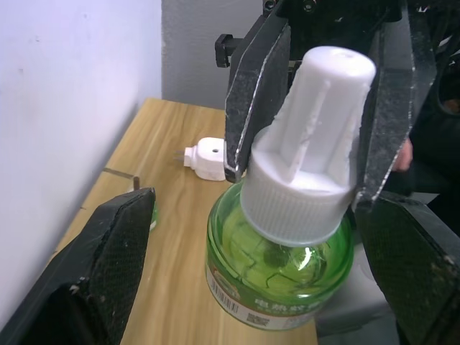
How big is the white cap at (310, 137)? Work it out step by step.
Real size ≈ 5.2 cm
Edge pixels: (284, 245), (333, 47)
Size in pixels = √((333 − 284)² + (245 − 47)²) = 204 px
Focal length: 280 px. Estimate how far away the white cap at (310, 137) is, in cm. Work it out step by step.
Depth = focal length × real size / size in pixels = 280 × 5.2 / 204 = 7.1 cm
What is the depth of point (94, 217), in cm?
7.4
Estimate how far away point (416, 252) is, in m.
0.068
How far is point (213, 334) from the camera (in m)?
0.268
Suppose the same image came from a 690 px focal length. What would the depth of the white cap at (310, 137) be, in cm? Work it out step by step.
Depth = focal length × real size / size in pixels = 690 × 5.2 / 204 = 17.6 cm
